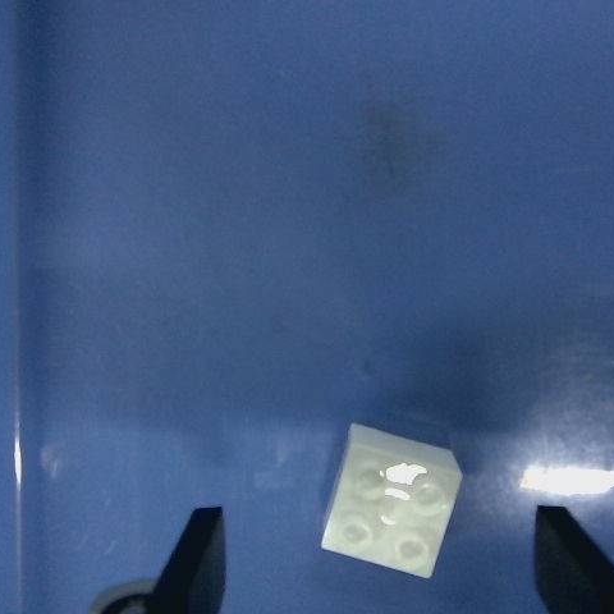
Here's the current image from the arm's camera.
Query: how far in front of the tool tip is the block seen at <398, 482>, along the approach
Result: 0.007 m
